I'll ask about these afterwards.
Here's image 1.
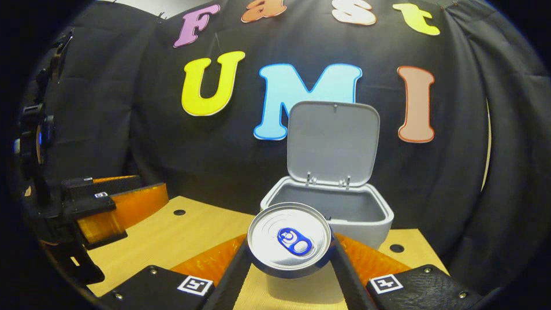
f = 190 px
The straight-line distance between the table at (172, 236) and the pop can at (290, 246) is 59.7 centimetres.
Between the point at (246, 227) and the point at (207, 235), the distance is 15.1 centimetres.
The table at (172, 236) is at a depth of 50.8 centimetres.
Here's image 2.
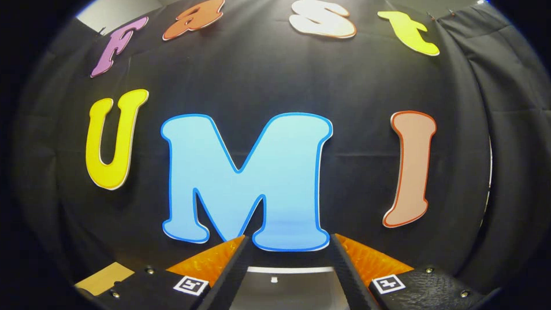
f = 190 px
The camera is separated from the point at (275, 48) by 34.9 centimetres.
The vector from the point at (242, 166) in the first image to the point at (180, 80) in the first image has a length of 54.9 centimetres.
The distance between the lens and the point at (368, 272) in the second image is 7.0 centimetres.
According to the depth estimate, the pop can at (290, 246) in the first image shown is 11.3 centimetres from the camera.
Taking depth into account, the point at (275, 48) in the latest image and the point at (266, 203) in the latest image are 37.1 centimetres apart.
